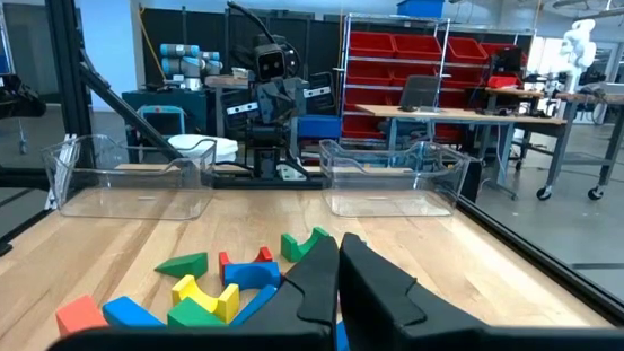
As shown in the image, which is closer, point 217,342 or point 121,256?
point 217,342

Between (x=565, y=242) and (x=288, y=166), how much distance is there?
245.9cm

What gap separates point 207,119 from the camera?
9.042 ft

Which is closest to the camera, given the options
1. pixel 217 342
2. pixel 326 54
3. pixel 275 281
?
pixel 217 342

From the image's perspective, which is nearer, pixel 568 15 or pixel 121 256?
pixel 121 256

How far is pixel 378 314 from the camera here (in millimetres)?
67

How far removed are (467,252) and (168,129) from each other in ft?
8.148

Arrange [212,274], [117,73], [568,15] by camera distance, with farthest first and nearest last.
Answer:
[568,15] → [117,73] → [212,274]

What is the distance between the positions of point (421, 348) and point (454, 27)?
4964 mm

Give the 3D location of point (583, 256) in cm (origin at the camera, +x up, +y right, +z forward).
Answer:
(-50.6, 168.8, 227.7)

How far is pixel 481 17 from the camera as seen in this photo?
15.454 ft

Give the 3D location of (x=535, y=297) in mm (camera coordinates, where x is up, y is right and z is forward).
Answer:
(-143, 262, 429)

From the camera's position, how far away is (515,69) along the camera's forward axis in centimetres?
375.9

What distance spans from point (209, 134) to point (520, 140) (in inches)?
122.20

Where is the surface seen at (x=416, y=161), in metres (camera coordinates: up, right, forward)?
(0.028, 0.224, 0.792)

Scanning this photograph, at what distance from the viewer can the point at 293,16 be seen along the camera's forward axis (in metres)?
4.076

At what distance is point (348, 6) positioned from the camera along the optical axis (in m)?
4.500

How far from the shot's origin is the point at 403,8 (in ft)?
13.994

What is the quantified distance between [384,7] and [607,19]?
2.756 m

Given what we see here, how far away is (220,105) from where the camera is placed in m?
2.755

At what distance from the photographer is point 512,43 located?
14.632ft

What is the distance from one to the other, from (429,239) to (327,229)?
6.17 inches
